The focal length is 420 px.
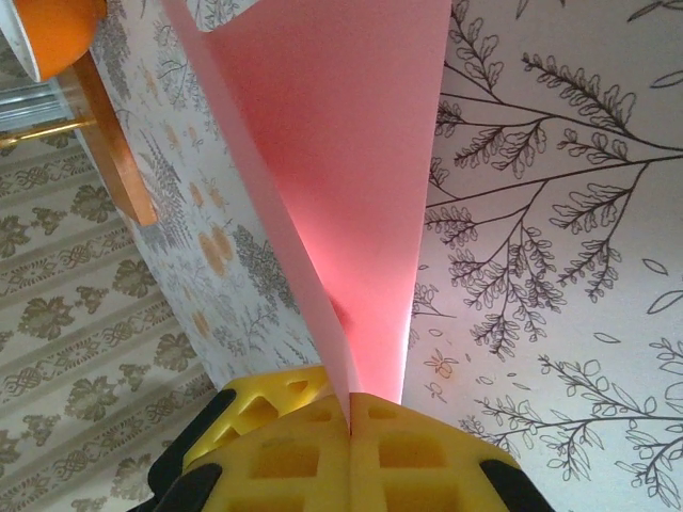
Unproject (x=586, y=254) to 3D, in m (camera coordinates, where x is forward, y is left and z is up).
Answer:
(0.097, -0.057, 0.000)

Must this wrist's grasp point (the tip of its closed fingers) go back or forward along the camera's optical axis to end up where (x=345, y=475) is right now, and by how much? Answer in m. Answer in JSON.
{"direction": "back", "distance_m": 0.033}

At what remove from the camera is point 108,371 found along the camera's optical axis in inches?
25.69

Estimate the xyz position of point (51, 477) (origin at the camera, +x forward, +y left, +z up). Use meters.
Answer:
(0.593, 0.422, -0.319)

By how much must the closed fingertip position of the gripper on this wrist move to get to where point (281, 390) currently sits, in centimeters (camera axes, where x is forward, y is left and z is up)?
(4.3, 2.2, -0.9)

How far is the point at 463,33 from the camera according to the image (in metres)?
0.096

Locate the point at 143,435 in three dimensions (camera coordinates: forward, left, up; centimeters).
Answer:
(65.6, 32.0, -28.6)

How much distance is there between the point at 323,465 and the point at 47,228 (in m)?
0.759

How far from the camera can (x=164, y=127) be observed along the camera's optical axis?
29.2 centimetres

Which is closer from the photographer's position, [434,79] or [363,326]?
[434,79]

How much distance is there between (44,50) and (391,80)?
24.3 centimetres

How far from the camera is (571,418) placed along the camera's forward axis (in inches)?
4.79

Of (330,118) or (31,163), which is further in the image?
(31,163)

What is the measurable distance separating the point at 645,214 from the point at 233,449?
90 millimetres

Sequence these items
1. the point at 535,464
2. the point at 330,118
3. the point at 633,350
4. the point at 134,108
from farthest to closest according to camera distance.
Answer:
the point at 134,108 > the point at 535,464 > the point at 330,118 > the point at 633,350

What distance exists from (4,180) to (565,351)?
0.805 metres

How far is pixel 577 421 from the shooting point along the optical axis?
121mm

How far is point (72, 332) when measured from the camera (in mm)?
641

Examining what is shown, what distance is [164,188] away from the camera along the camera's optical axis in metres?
0.364

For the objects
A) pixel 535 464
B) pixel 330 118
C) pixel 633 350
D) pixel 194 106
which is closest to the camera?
pixel 633 350

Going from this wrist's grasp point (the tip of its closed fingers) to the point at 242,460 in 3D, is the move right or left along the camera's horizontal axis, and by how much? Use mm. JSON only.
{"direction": "left", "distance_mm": 17}

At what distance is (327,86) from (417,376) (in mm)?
121

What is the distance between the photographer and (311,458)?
0.232 ft

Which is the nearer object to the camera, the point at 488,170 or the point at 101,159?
the point at 488,170

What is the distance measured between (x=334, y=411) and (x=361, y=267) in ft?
0.207

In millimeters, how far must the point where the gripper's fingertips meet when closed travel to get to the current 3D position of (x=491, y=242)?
61

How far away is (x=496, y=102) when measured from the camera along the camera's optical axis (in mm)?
98
